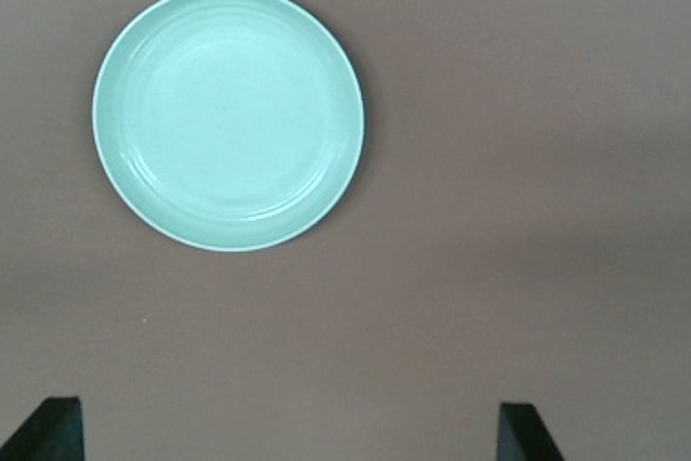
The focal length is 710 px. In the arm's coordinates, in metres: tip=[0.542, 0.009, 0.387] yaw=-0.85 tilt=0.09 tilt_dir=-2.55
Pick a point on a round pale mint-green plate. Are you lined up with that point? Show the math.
Round pale mint-green plate: pixel (226, 104)
Spot straight below the gripper: (330, 138)
Gap right in the picture: about -0.078 m
Gap up in the picture: about 0.026 m
Picture right, in the arm's axes = (cos(yaw), sin(yaw)) = (cos(-0.85), sin(-0.85)) = (0.660, -0.751)
Picture up, in the arm's axes = (-sin(yaw), cos(yaw)) = (0.751, 0.660)
Move = gap right * picture right + gap up * picture up = -0.078 * (0.660, -0.751) + 0.026 * (0.751, 0.660) = (-0.032, 0.076) m
Target = tip + move = (0.542, 0.009) + (-0.032, 0.076) = (0.510, 0.085) m
Length of the move = sqrt((-0.032)^2 + 0.076^2) = 0.082 m
Lined up (within 0.02 m)? 0.082 >= 0.02, so no
